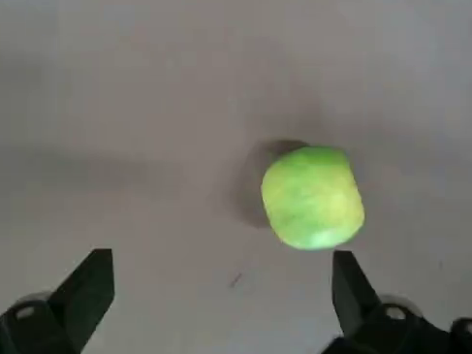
Question: I need the width of the apple at (x=313, y=197). Answer in cm.
Answer: Roughly 7.1 centimeters

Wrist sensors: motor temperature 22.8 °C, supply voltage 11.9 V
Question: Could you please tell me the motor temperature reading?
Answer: The motor temperature reading is 22.8 °C.

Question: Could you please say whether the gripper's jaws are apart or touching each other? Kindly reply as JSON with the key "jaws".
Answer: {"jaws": "apart"}

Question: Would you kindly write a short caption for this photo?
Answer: Green, apple-like object near a gripper

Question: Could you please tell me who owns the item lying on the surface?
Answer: Sorry, the photo can't show that.

